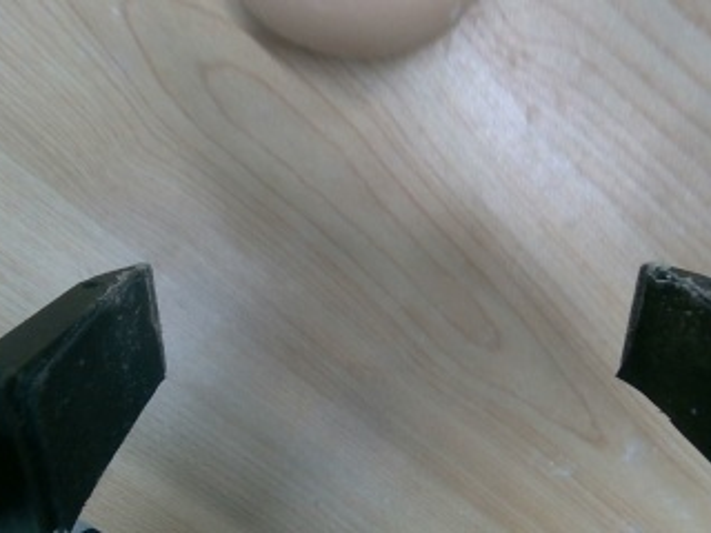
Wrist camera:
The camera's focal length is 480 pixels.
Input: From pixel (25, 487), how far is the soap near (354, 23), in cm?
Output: About 10.4 cm.
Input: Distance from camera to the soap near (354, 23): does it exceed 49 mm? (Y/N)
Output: Y.
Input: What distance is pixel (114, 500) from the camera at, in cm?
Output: About 14.5 cm.
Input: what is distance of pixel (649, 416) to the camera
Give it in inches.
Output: About 5.7 in.
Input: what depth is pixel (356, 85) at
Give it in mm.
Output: About 113 mm.
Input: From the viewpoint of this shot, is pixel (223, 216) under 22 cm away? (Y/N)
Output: Y.
